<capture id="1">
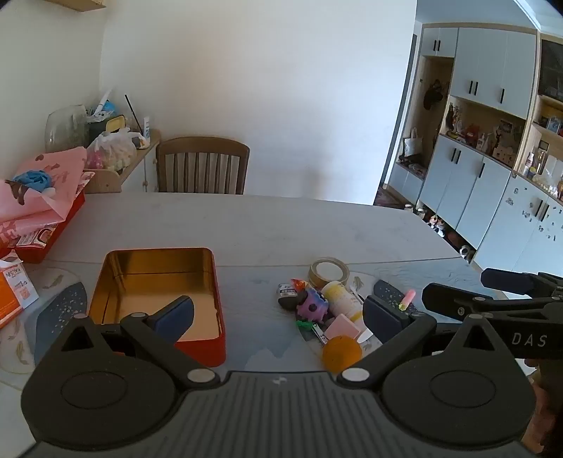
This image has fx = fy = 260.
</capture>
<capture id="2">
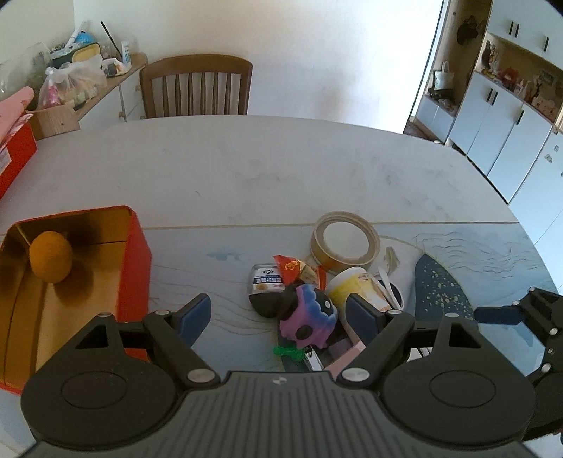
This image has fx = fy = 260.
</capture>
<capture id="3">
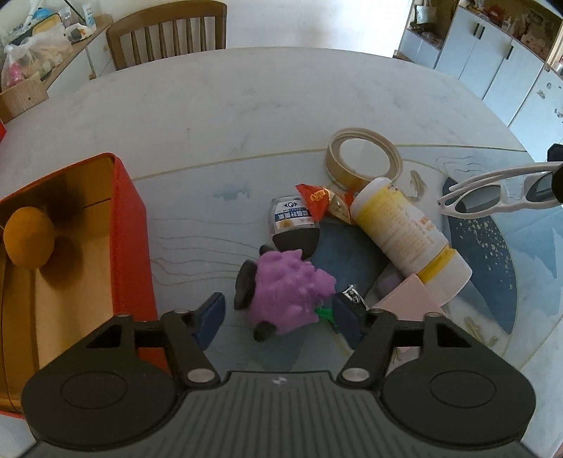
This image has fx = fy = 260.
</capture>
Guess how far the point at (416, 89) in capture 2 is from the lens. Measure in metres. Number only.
1.072
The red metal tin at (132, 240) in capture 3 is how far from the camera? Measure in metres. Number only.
0.159
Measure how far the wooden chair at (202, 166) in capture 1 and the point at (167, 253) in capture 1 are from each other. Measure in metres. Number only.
0.926
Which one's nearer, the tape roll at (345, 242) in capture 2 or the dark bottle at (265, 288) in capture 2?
dark bottle
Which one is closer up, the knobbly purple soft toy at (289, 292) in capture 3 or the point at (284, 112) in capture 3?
knobbly purple soft toy at (289, 292) in capture 3
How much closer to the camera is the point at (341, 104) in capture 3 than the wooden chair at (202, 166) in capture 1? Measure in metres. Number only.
0.918
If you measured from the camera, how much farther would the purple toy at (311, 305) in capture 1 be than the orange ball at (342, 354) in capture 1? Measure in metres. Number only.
0.059
